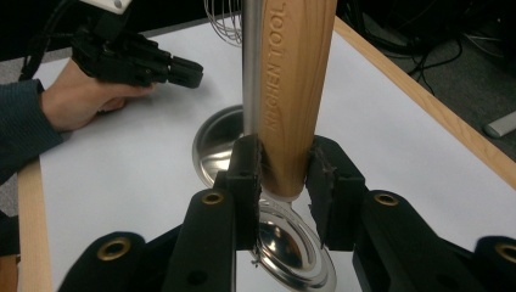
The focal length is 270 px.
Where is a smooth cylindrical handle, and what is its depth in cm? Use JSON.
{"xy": [298, 20], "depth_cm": 7.2}
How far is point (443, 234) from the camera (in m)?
0.288
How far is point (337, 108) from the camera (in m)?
0.383
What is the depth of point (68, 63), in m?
0.308
